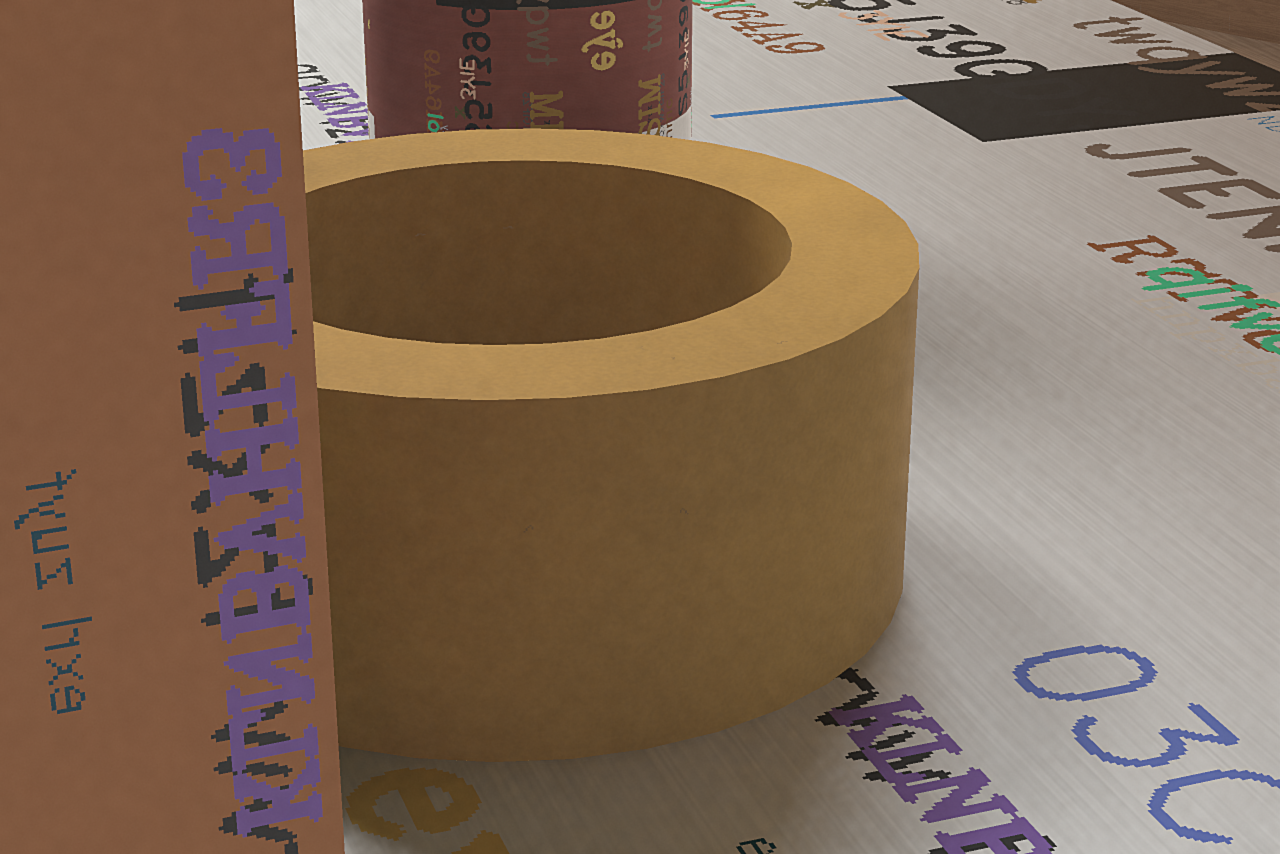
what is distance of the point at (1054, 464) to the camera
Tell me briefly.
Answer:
Maybe 363 mm.
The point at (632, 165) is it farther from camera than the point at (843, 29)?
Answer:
no
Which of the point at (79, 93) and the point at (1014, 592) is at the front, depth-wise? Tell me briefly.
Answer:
Pretty sure it's the point at (79, 93).
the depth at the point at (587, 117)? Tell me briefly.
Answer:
435 mm.
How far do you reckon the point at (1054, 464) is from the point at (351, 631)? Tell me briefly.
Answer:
roughly 132 mm
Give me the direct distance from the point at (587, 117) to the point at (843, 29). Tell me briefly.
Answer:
They're about 204 mm apart.
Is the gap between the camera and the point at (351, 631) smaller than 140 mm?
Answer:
no
